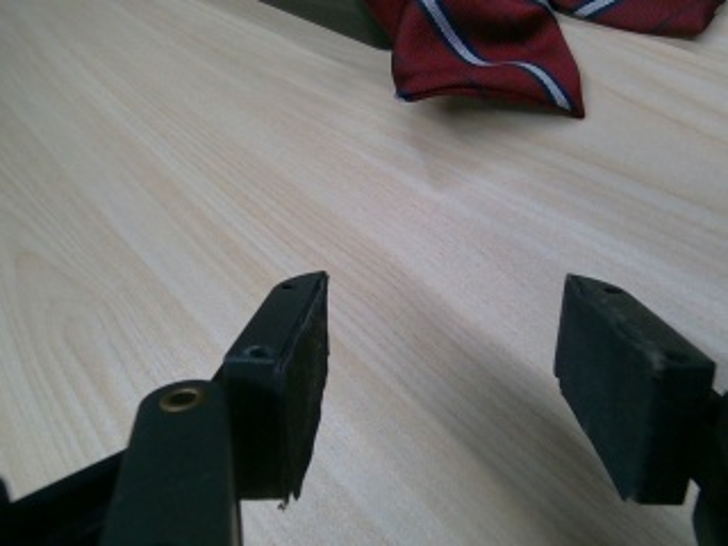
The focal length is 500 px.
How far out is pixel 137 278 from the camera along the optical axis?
0.190 m

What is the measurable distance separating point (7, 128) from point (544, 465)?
300 millimetres

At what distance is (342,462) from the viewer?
135 mm

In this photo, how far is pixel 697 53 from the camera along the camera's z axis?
150 mm

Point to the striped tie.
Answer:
(483, 44)

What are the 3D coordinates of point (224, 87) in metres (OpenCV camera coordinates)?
(-0.062, -0.082, 0.223)

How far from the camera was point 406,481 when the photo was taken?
127 mm

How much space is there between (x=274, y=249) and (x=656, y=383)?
13.3cm

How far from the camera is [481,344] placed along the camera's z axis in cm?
13.5

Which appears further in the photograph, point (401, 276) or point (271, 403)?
point (401, 276)

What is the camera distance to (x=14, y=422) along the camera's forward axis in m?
0.179

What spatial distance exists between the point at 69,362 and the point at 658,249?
0.646ft

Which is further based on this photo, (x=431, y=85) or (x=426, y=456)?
(x=431, y=85)

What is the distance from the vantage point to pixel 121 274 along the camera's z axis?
0.194 metres

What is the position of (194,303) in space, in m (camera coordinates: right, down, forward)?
(-0.058, 0.011, 0.176)

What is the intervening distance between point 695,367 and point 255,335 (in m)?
0.062

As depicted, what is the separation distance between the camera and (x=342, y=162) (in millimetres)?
181

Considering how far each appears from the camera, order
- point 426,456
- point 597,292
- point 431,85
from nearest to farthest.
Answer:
point 597,292 < point 426,456 < point 431,85
